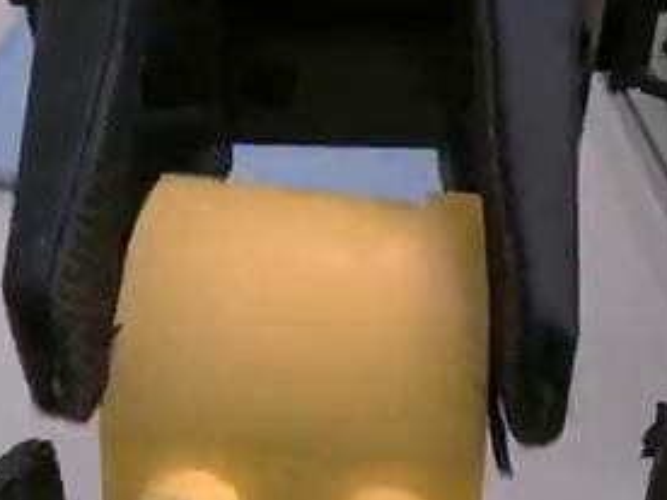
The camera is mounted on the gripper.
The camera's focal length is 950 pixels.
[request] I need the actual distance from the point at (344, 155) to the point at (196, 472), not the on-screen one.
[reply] Close to 54.4 centimetres.
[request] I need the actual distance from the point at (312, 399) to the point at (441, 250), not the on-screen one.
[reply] Close to 1.6 centimetres.
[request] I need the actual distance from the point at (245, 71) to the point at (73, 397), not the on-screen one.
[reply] Close to 7.6 centimetres.
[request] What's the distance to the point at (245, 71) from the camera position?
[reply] It's about 14.0 centimetres away.
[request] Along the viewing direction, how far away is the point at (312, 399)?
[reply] Close to 7.5 centimetres.
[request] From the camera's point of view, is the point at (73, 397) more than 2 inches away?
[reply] yes
